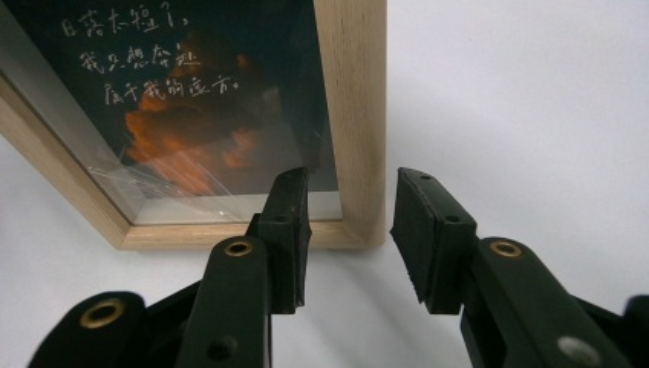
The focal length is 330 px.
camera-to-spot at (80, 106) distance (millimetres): 97
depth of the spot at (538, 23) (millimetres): 197
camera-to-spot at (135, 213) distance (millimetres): 140
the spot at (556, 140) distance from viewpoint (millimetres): 159
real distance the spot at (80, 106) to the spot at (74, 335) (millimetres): 73
